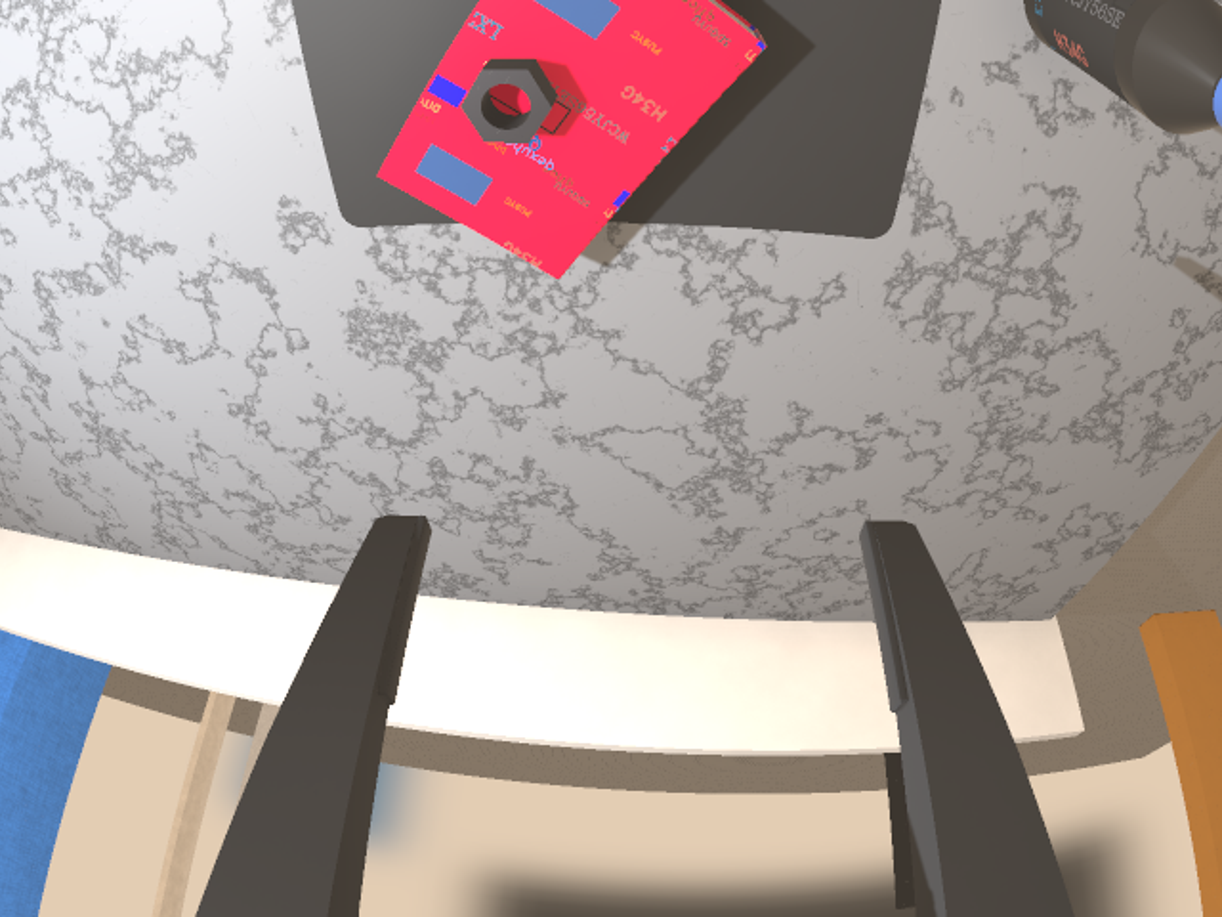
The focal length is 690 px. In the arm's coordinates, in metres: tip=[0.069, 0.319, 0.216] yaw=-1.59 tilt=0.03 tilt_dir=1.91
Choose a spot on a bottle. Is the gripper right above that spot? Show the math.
Bottle: pixel (1165, 62)
Where the gripper would land: (661, 47)
Error right in the picture ~ 0.203 m
Error up in the picture ~ 0.052 m, after correcting for the viewing angle (in raw pixels, the point is below the landing spot)
Picture right, in the arm's axes = (cos(yaw), sin(yaw)) = (cos(-1.59), sin(-1.59)) = (-0.019, -1.000)
Picture up, in the arm's axes = (-sin(yaw), cos(yaw)) = (1.000, -0.019)
Move = error right * picture right + error up * picture up = 0.203 * (-0.019, -1.000) + 0.052 * (1.000, -0.019) = (0.048, -0.204) m
Goal = tip + move = (0.069, 0.319) + (0.048, -0.204) = (0.117, 0.115) m
Length of the move = sqrt(0.048**2 + (-0.204)**2) = 0.210 m
Lined up (within 0.02 m)? 0.210 >= 0.02, so no
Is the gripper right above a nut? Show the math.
Nut: pixel (501, 121)
Where the gripper would land: (661, 47)
Error right in the picture ~ -0.078 m
Error up in the picture ~ -0.035 m
Picture right, in the arm's axes = (cos(yaw), sin(yaw)) = (cos(-1.59), sin(-1.59)) = (-0.019, -1.000)
Picture up, in the arm's axes = (-sin(yaw), cos(yaw)) = (1.000, -0.019)
Move = error right * picture right + error up * picture up = -0.078 * (-0.019, -1.000) + (-0.035) * (1.000, -0.019) = (-0.034, 0.079) m
Goal = tip + move = (0.069, 0.319) + (-0.034, 0.079) = (0.035, 0.398) m
Length of the move = sqrt((-0.034)**2 + 0.079**2) = 0.086 m
Lined up (within 0.02 m)? 0.086 >= 0.02, so no
